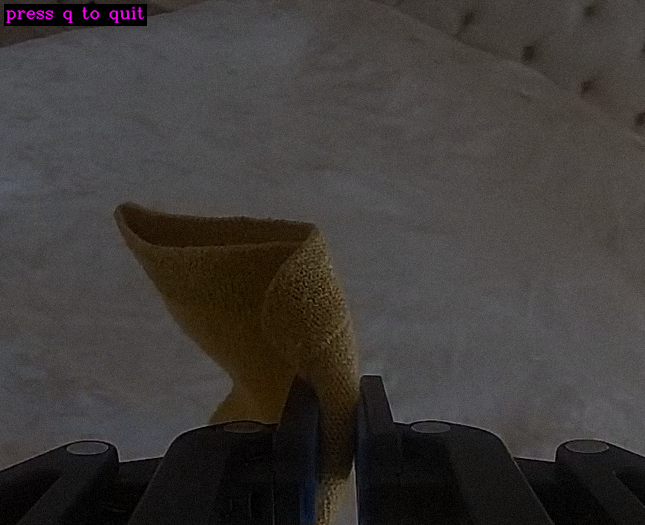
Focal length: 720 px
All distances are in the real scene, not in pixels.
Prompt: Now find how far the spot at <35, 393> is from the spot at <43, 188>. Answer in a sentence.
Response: The spot at <35, 393> lies at a distance from the spot at <43, 188> of about 10.2 inches.

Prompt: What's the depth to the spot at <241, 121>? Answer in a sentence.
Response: From the look of it, the spot at <241, 121> is 37.5 inches from the camera.

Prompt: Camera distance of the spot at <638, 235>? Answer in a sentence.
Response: The spot at <638, 235> lies at roughly 49.2 inches from the camera.

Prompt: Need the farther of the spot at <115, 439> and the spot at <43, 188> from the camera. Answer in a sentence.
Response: Between the spot at <43, 188> and the spot at <115, 439>, the one that lies farther from the camera is the spot at <43, 188>.

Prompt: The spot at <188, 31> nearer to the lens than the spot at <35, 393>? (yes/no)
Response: No

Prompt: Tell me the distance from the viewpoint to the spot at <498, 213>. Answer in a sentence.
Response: In camera coordinates, the spot at <498, 213> has a depth of 43.0 inches.

